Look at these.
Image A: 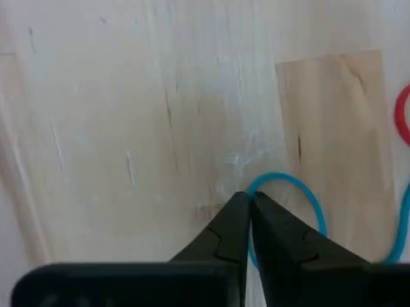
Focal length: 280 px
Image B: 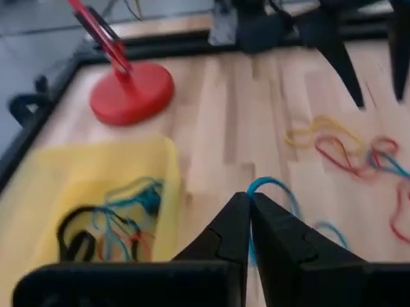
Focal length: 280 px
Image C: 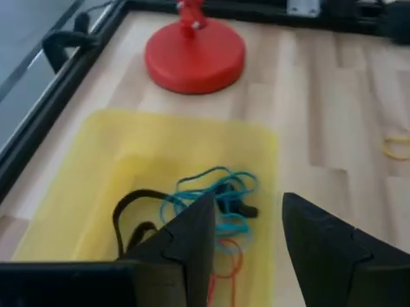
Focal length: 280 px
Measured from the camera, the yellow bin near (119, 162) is 12.8 in away.
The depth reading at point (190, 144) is 12.3 in.
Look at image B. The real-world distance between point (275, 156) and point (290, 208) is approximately 3.1 in.
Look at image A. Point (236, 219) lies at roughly 3.1 in from the camera.
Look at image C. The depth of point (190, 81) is 14.7 in.
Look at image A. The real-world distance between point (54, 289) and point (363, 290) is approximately 1.6 in.
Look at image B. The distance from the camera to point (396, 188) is 12.2 in.
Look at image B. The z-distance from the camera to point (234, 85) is 19.2 in.
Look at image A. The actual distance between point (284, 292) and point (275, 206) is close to 1.1 in.
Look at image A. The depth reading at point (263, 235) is 3.2 in.
